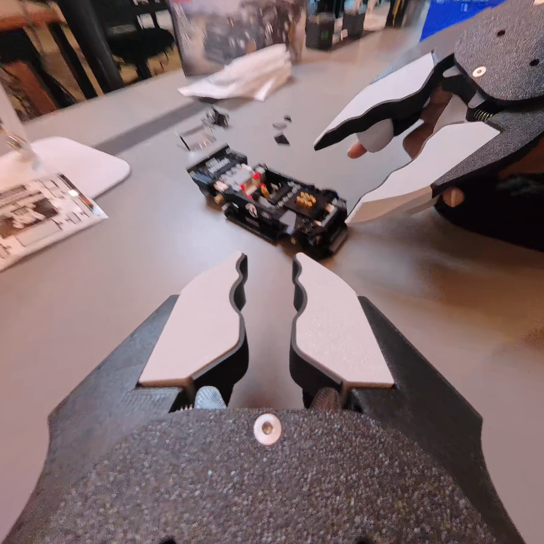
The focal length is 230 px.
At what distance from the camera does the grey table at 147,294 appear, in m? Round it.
roughly 0.19 m

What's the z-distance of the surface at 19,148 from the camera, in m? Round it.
roughly 0.27 m

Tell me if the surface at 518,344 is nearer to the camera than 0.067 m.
nope

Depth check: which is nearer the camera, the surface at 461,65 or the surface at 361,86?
the surface at 461,65

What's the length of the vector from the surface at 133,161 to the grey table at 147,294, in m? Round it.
roughly 0.21 m

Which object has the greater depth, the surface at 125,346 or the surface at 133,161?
the surface at 133,161

